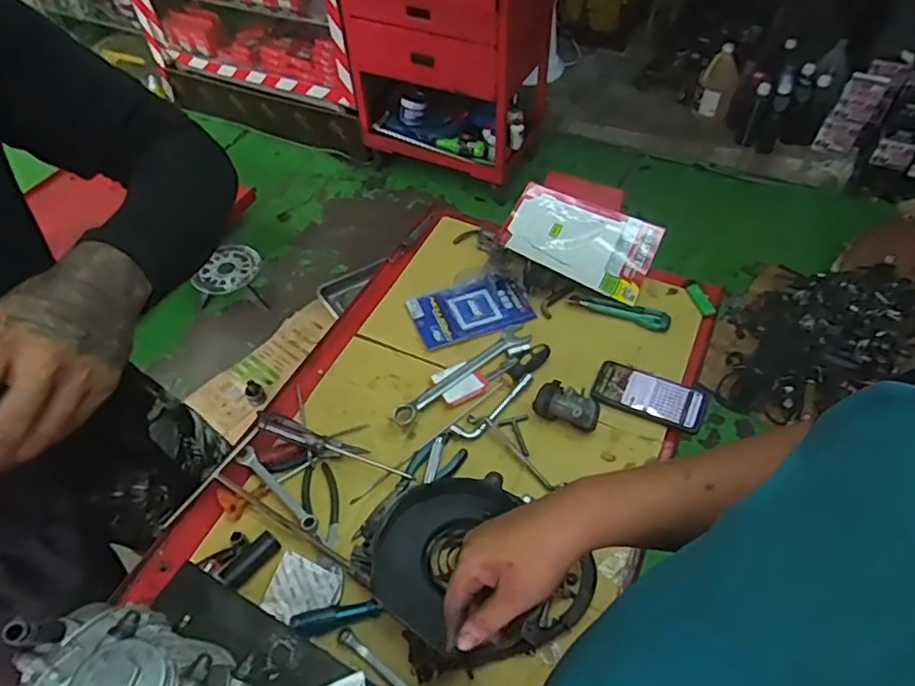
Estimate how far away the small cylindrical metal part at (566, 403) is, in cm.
92.5
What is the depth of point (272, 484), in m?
0.855
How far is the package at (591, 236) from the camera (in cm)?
111.8
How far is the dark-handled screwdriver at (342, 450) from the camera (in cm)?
87.7
